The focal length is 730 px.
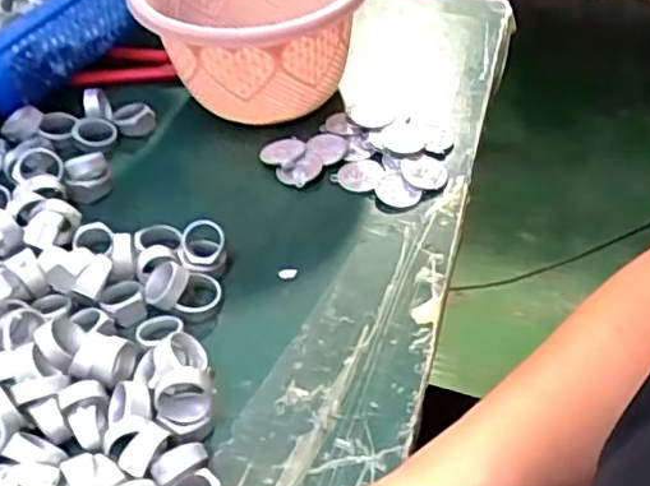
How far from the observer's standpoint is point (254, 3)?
0.549 meters

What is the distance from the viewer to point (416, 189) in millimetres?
453

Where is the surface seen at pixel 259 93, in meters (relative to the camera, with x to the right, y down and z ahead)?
(-0.039, -0.094, 0.475)

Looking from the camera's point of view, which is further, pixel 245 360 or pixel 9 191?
pixel 9 191

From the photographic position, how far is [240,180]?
0.474 m

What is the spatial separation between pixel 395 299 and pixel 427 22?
0.289 metres

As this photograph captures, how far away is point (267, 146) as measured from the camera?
491 millimetres

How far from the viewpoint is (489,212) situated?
63.66 inches

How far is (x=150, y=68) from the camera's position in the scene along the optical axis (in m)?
0.554

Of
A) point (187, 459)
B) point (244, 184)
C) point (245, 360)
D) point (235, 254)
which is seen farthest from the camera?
point (244, 184)

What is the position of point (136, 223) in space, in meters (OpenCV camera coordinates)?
(-0.109, -0.011, 0.451)

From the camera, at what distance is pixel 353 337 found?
0.381 m

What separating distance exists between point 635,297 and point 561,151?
1.405m

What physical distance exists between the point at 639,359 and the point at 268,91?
0.287m

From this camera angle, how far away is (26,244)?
417 mm

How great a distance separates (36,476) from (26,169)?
23.6 cm

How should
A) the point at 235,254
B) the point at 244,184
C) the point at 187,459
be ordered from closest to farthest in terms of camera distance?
the point at 187,459, the point at 235,254, the point at 244,184

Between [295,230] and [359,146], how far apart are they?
0.272 feet

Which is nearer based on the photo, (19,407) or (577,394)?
(577,394)

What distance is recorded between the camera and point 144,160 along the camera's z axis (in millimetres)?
491

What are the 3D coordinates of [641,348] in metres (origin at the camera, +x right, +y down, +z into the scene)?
(0.133, 0.044, 0.291)

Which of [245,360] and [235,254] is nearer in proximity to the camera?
[245,360]

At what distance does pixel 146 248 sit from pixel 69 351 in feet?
0.239
